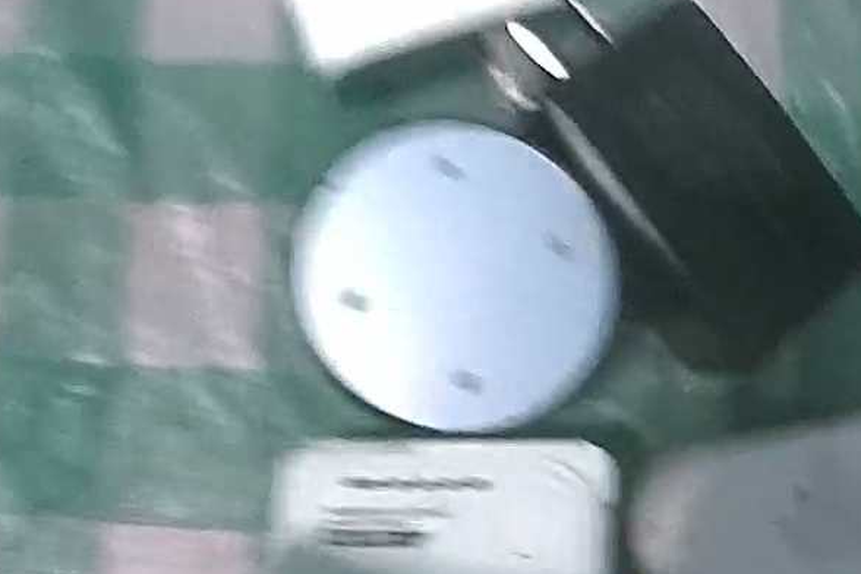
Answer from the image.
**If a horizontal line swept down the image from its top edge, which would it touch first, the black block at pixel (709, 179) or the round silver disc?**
The black block.

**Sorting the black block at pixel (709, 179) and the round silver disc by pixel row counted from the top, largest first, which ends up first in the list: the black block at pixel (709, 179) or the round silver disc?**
The round silver disc.

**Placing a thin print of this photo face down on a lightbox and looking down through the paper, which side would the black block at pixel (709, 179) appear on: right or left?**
Left.

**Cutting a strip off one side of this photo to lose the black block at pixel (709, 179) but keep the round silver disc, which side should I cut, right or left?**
Right.

